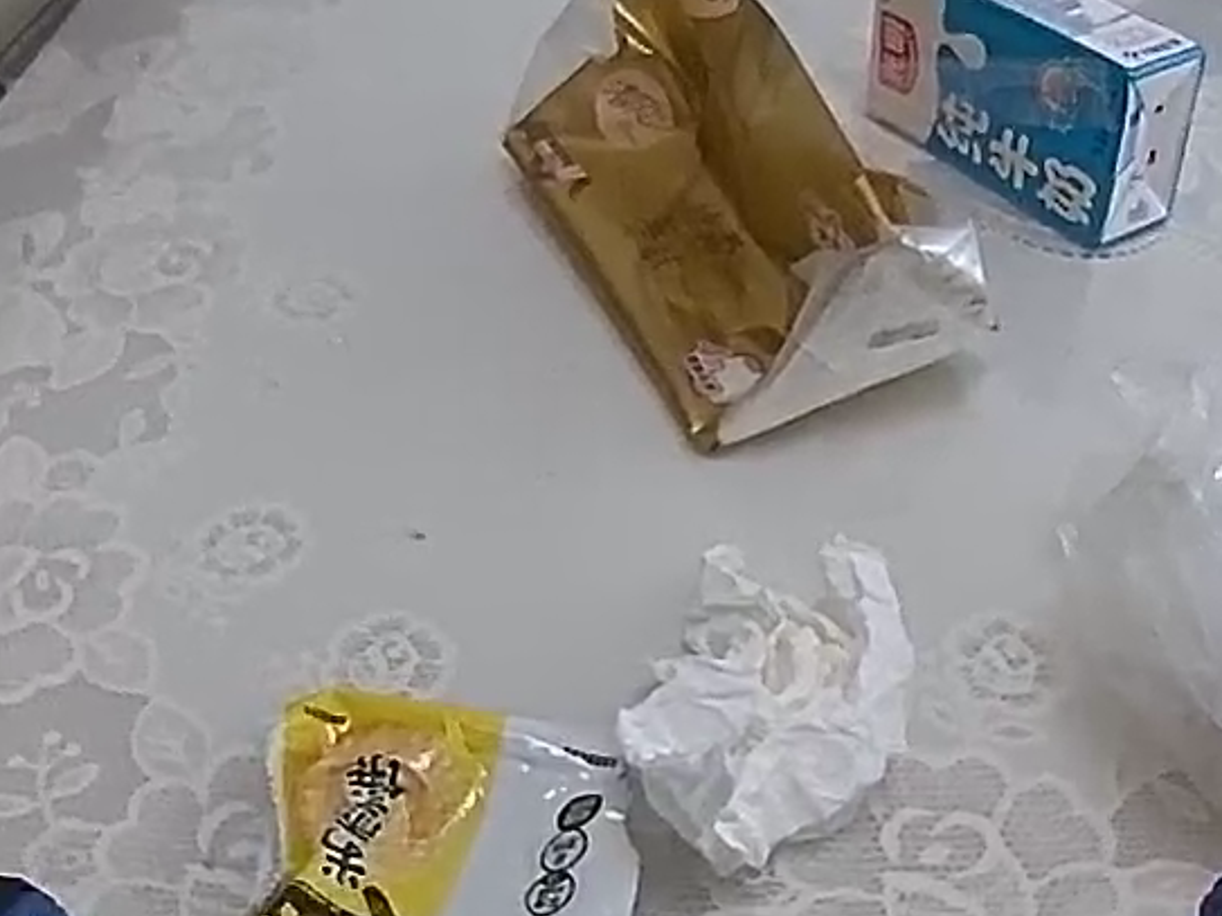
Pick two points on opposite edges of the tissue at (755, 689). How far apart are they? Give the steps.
Actual size ~ 4.3 cm
Opposite edges: (683, 650), (887, 759)
Apparent size = sqrt((887 - 683)**2 + (759 - 650)**2) = 231 px
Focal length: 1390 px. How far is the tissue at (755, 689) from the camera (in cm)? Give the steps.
Distance from the camera = focal length * actual size / apparent size = 1390 * 4.3 / 231 = 25.9 cm
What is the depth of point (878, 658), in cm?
26.2
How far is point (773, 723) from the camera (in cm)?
25.5
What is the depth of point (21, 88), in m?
0.492
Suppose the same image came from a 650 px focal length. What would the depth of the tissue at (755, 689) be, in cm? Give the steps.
Distance from the camera = focal length * actual size / apparent size = 650 * 4.3 / 231 = 12.1 cm
